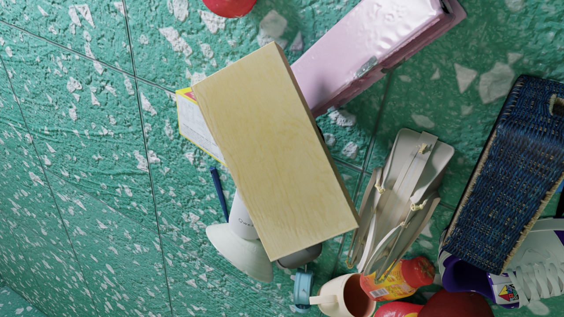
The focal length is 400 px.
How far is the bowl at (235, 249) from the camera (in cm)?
84.5
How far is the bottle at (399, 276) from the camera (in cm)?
71.2
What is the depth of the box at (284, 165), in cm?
55.5
